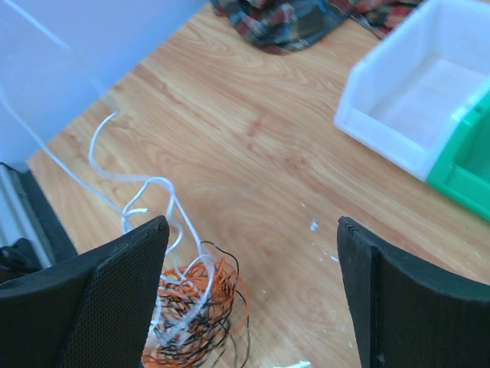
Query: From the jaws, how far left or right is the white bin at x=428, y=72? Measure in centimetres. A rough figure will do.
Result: Around 21 cm right.
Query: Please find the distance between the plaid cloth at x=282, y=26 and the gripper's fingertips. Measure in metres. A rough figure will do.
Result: That's about 0.44 m.
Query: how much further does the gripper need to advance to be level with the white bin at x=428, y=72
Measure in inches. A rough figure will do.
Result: 11 in from the fingertips.
